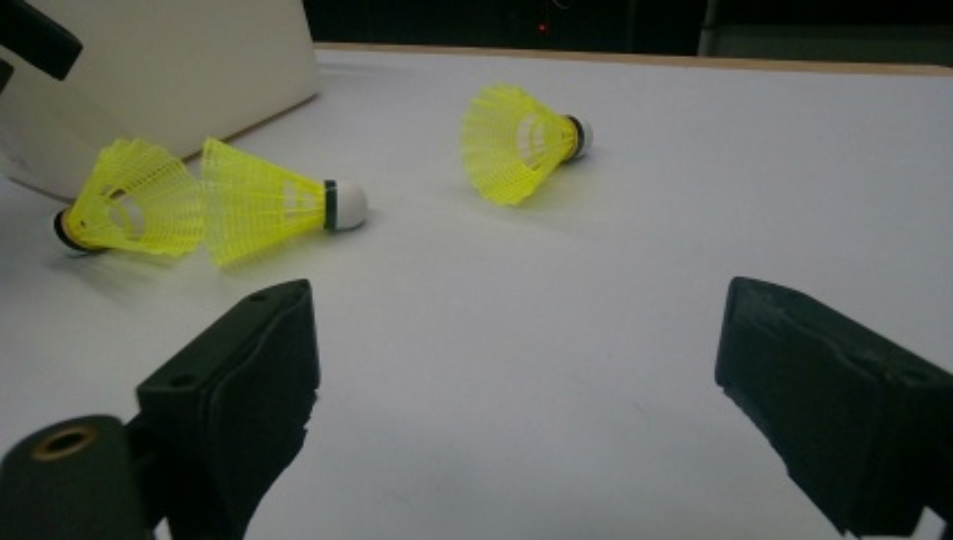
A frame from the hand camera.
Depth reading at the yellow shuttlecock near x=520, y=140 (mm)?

It's 300 millimeters away.

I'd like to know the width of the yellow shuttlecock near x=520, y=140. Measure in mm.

I'd estimate 57 millimeters.

